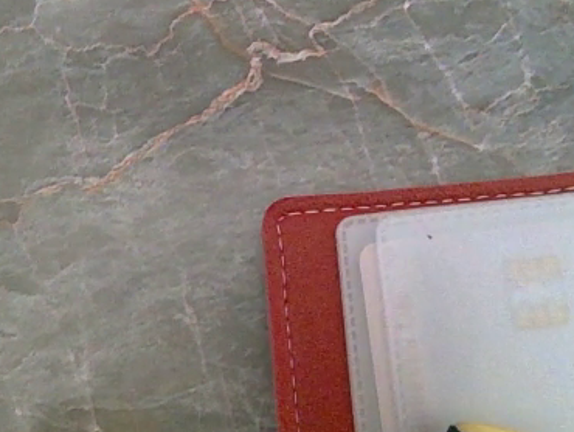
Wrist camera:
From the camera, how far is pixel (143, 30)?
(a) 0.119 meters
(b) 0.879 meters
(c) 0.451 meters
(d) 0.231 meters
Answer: (a)
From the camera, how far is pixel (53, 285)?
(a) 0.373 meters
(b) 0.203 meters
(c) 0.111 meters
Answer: (c)
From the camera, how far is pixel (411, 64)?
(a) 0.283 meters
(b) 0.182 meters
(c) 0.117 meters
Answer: (c)
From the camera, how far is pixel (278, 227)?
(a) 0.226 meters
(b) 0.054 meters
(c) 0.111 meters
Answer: (c)
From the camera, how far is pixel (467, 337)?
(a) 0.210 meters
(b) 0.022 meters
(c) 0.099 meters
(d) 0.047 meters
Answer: (c)
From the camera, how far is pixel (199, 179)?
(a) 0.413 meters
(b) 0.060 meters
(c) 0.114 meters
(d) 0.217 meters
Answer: (c)
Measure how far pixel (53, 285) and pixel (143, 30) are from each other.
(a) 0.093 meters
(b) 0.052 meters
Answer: (b)
